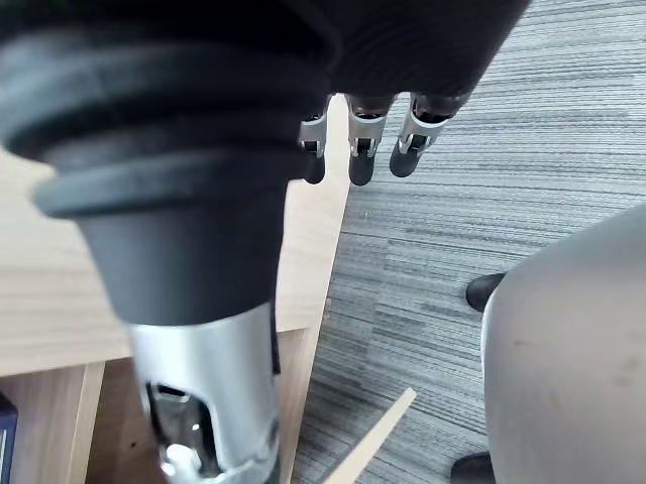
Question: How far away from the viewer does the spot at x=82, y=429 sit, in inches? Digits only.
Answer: 11.9

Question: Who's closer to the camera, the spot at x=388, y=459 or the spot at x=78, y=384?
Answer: spot at x=78, y=384

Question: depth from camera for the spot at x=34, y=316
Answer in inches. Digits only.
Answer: 9.0

